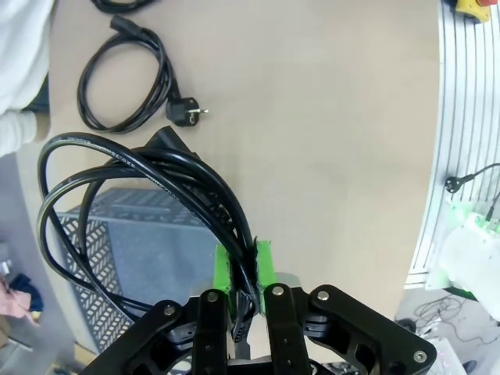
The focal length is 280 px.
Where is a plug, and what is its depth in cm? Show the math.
Location: (183, 111)
Opposite edges: (166, 112), (207, 112)
Span in pixels = 207 - 166 = 41 px
Physical span ~ 5.3 cm
Depth = focal length * physical span / span in pixels = 280 * 5.3 / 41 = 36.2 cm
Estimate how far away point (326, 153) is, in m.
0.37
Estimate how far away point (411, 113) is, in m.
0.34
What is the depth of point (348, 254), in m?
0.42
